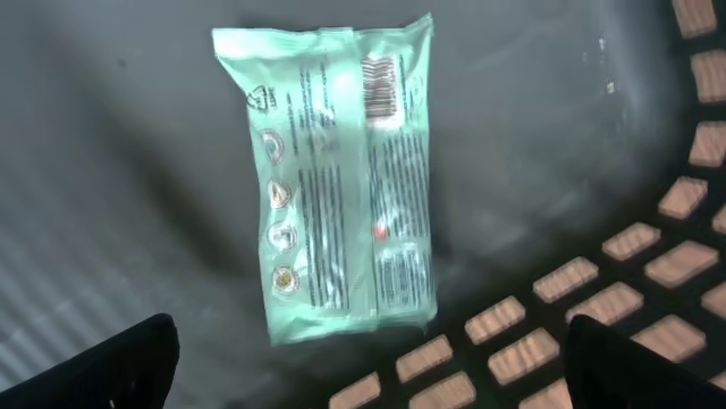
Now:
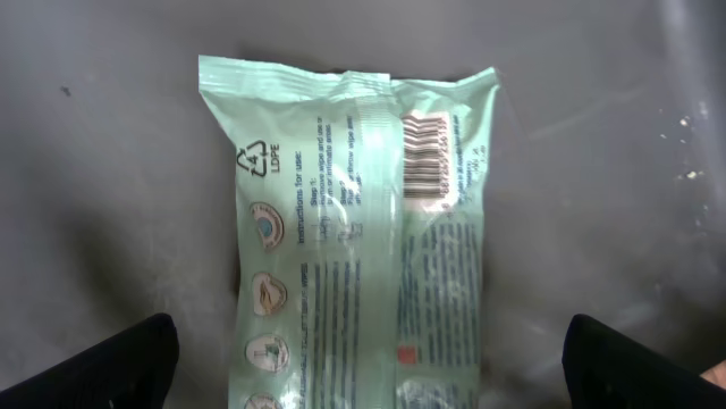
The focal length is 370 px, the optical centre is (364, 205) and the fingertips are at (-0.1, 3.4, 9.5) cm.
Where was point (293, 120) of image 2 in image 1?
[282, 70]
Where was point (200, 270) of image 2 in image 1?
[232, 185]
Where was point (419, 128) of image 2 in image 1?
[374, 66]
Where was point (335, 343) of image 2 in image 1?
[328, 225]
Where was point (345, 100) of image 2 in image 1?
[319, 51]
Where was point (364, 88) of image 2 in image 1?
[333, 40]
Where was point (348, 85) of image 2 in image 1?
[322, 39]
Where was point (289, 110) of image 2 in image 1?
[280, 63]
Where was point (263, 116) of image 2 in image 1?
[262, 69]
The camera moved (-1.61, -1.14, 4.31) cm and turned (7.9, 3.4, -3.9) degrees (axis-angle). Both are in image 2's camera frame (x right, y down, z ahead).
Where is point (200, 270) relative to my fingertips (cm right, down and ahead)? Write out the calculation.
In image 1: (232, 185)
Lens distortion: small
Corrected for the turn = (232, 185) rotated by (-7.9, -3.4, 3.9) degrees = (207, 226)
Shift in y = 226 - 270 = -44 px
Pixels from centre = 226 - 205 = 21 px
Depth = (focal length * move down - pixels from centre * move ahead) / shift = (370 * (-1.14) - 21 * 4.31) / (-44) = (-421.8 - 90.51) / (-44) = -512.31 / (-44) = 11.6 cm
Right of the camera = (x - centre x) * depth / focal length = (200 - 364) * 11.6 / 370 = -5.1 cm
Down from the camera = (y - centre y) * depth / focal length = (270 - 205) * 11.6 / 370 = 2.0 cm
From the fingertips = (right, down, depth) - fingertips = (-5.1, 2.0, 11.6) - (-0.1, 3.4, 9.5) = (-5.0, -1.4, 2.1) cm
Between the fingers? no
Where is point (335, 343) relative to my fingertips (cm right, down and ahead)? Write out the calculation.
In image 1: (328, 225)
Lens distortion: small
Corrected for the turn = (328, 225) rotated by (-7.9, -3.4, 3.9) degrees = (302, 274)
Shift in y = 274 - 343 = -69 px
Pixels from centre = 274 - 205 = 69 px
Depth = (focal length * move down - pixels from centre * move ahead) / shift = (370 * (-1.14) - 69 * 4.31) / (-69) = (-421.8 - 297.39) / (-69) = -719.19 / (-69) = 10.4 cm
Right of the camera = (x - centre x) * depth / focal length = (335 - 364) * 10.4 / 370 = -0.8 cm
Down from the camera = (y - centre y) * depth / focal length = (343 - 205) * 10.4 / 370 = 3.9 cm
From the fingertips = (right, down, depth) - fingertips = (-0.8, 3.9, 10.4) - (-0.1, 3.4, 9.5) = (-0.7, 0.5, 0.9) cm
Between the fingers? maybe
